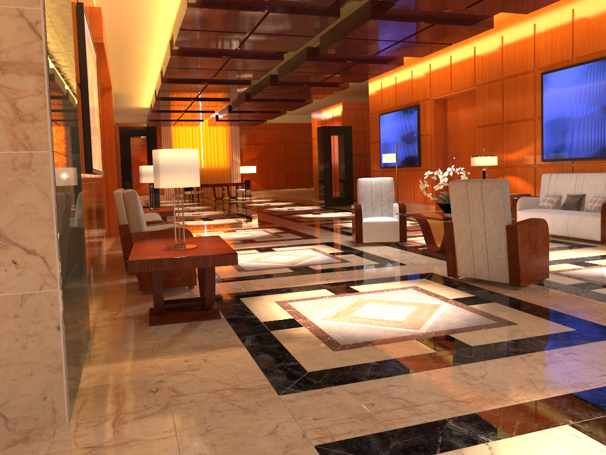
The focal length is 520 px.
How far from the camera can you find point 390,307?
409 cm

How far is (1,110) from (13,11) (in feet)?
1.35

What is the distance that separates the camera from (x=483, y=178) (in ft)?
30.4

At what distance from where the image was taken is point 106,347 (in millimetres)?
3341

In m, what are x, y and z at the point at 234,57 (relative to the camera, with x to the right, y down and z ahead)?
(-1.31, -2.84, 9.97)

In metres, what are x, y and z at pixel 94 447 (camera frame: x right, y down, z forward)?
(-0.83, 0.96, 2.10)

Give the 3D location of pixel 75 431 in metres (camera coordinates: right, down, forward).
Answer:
(-0.97, 0.96, 2.24)

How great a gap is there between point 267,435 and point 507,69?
29.2 feet

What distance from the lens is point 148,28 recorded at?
1091cm

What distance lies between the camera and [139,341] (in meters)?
3.44

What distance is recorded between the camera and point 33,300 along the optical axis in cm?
225

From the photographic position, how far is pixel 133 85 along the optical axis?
17.6 metres

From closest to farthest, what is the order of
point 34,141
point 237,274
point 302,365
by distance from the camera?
point 34,141 < point 302,365 < point 237,274

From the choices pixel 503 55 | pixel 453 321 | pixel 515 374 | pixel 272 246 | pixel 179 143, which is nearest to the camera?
pixel 515 374

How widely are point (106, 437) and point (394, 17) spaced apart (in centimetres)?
711

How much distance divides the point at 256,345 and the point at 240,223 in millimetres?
8547

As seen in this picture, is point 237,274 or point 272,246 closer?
point 237,274

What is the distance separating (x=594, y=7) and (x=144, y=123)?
848 inches

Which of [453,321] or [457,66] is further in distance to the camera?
[457,66]

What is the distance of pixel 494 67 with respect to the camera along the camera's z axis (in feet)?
32.0

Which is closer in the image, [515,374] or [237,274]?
[515,374]

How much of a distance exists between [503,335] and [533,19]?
724cm

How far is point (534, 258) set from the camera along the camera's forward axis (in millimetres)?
4590
